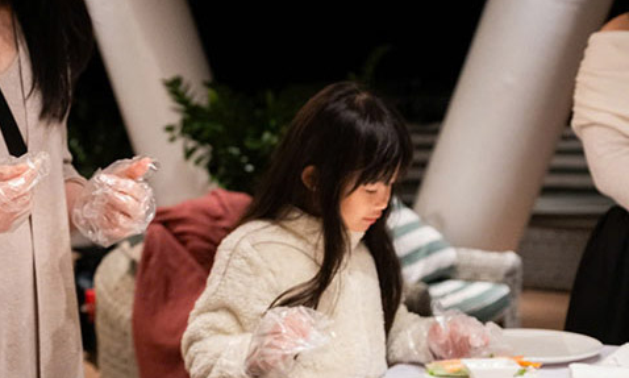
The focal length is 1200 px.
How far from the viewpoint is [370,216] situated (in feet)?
8.39

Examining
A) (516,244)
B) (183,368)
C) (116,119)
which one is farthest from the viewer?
(116,119)

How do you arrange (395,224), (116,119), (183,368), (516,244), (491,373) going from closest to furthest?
1. (491,373)
2. (183,368)
3. (395,224)
4. (516,244)
5. (116,119)

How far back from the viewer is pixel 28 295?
7.38ft

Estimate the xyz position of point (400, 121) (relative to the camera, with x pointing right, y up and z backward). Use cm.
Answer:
(18, 14, -260)

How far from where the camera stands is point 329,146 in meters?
2.54

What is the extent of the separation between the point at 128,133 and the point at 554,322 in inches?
101

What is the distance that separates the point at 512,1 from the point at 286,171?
6.30 feet

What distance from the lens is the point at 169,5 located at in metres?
5.32

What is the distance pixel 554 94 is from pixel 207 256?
5.27ft

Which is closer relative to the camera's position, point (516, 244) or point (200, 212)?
point (200, 212)

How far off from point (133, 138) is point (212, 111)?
968mm

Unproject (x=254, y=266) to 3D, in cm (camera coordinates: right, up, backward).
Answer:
(-12, -16, -249)

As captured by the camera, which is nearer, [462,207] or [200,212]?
[200,212]

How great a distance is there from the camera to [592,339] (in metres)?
2.88

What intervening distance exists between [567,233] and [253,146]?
136 inches

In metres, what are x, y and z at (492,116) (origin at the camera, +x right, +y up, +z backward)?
(0.64, 0.26, -4.37)

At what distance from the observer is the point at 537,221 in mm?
7569

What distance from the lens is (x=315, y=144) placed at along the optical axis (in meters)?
2.56

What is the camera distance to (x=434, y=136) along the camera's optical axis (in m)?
7.70

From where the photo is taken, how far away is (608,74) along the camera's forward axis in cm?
322

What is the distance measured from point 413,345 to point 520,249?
16.2ft

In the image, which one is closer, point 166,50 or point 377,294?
point 377,294
